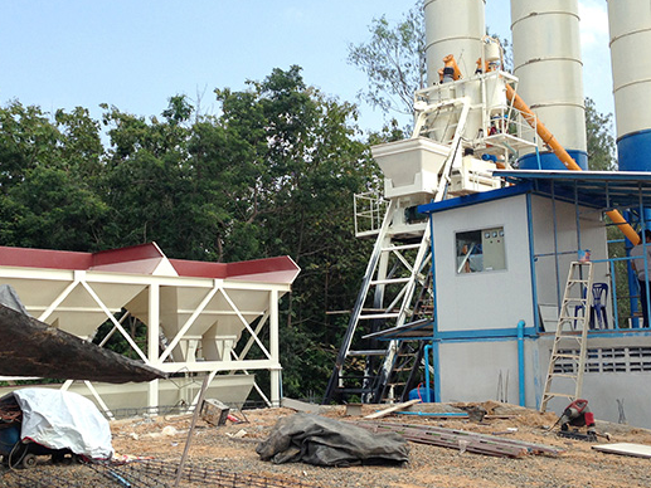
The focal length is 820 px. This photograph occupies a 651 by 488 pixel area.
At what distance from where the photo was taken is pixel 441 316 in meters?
17.6

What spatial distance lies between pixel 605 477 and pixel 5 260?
11.5m

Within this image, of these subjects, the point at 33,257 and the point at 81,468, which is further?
the point at 33,257

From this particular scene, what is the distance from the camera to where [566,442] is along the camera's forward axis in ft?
41.7

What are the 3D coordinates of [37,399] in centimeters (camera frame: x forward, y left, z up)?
(998, 353, -190)

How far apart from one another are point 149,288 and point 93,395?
266cm

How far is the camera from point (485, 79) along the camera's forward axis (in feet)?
81.1

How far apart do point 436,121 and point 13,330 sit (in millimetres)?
19530

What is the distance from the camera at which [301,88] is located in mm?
32418

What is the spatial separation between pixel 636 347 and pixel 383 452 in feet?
20.2

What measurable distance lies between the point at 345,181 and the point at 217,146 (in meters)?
5.93

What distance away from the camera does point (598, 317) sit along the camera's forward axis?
17.0 meters

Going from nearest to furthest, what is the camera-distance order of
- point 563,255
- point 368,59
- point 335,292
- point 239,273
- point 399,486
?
point 399,486 → point 563,255 → point 239,273 → point 335,292 → point 368,59

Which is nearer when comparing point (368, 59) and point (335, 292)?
point (335, 292)

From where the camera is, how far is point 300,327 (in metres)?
30.3

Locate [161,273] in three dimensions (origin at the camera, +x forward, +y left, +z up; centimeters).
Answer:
(1861, 372, -67)

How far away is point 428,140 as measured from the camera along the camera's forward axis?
23.6 meters

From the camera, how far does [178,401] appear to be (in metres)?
20.4

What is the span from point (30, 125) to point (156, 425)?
1986 centimetres

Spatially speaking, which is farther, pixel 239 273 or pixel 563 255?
pixel 239 273

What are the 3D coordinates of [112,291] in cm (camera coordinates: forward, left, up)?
(1800, 469, -104)

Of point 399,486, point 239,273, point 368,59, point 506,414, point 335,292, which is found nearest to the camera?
point 399,486

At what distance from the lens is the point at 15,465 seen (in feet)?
31.4
